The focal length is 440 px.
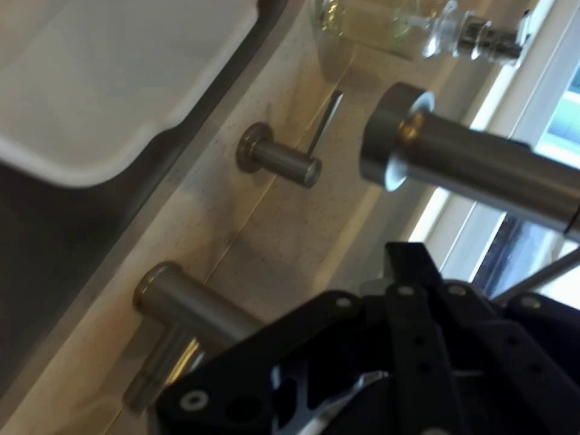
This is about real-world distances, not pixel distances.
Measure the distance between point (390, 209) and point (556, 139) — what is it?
1.030ft

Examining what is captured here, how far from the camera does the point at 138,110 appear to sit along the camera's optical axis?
0.36 m

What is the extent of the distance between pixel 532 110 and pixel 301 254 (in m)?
0.39

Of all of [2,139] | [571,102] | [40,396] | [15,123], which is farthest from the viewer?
[571,102]

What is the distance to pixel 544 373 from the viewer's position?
8.2 centimetres

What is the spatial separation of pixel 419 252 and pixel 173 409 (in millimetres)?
99

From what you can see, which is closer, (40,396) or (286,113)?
(40,396)

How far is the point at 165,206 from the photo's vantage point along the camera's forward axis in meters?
0.37

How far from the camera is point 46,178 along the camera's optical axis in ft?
1.03

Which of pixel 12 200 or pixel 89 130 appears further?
pixel 12 200

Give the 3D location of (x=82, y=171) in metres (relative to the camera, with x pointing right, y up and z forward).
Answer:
(-0.148, 0.033, 0.329)

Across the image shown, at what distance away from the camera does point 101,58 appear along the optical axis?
388mm

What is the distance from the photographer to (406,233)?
0.44 meters

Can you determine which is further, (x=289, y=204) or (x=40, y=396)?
(x=289, y=204)

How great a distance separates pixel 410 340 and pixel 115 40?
388 millimetres

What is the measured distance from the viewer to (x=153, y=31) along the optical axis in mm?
384

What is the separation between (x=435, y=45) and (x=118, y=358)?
393 mm

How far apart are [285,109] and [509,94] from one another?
31.0 centimetres

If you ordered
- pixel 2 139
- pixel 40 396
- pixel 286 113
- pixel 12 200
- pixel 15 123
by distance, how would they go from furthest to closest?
1. pixel 286 113
2. pixel 12 200
3. pixel 40 396
4. pixel 15 123
5. pixel 2 139

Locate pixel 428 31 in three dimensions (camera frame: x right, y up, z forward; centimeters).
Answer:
(11.9, 16.0, 37.4)

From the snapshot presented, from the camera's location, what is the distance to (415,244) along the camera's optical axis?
0.520ft

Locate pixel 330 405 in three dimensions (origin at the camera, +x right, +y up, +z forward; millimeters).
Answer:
(10, -49, 114)

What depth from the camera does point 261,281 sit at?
455mm
